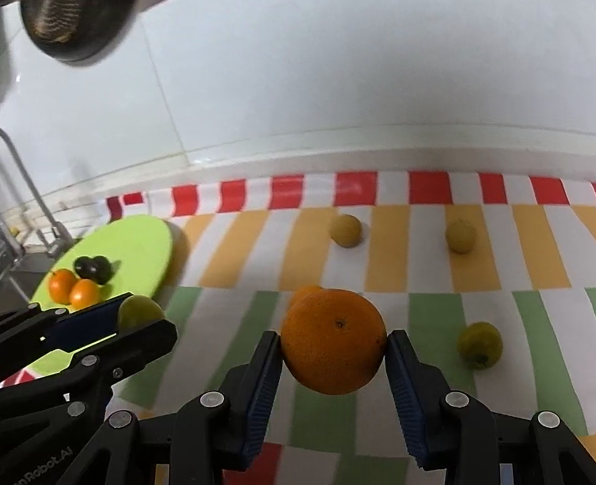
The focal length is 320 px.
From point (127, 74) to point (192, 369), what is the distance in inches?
13.06

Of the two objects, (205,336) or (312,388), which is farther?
(205,336)

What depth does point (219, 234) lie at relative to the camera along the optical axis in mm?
321

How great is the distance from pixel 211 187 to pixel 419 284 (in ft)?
0.851

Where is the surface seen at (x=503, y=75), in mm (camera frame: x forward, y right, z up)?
(228, 191, 164)

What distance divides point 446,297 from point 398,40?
0.227 metres

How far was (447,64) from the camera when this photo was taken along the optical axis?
24.0 cm

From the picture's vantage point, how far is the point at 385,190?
0.306m

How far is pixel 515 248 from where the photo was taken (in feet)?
0.716

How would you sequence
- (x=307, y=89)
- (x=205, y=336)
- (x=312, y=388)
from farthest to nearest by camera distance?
1. (x=307, y=89)
2. (x=205, y=336)
3. (x=312, y=388)

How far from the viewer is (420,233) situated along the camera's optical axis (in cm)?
25.8

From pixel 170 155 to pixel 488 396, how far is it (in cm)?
40.9

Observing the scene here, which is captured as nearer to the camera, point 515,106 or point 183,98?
point 515,106

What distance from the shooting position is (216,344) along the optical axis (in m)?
0.218

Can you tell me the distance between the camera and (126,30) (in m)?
0.266

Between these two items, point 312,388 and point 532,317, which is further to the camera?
point 532,317

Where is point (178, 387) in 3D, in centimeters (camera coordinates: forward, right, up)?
(19.5, -8.6, -9.9)

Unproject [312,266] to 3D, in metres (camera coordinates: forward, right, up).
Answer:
(0.258, 0.012, -0.019)

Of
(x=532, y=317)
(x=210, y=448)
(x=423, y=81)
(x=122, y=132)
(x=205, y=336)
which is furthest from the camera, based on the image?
(x=122, y=132)

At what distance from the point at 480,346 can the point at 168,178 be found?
0.377 m

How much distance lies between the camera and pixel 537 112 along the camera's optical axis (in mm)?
239

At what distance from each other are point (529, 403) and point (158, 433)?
0.604 feet

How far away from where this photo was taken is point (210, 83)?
30.3cm
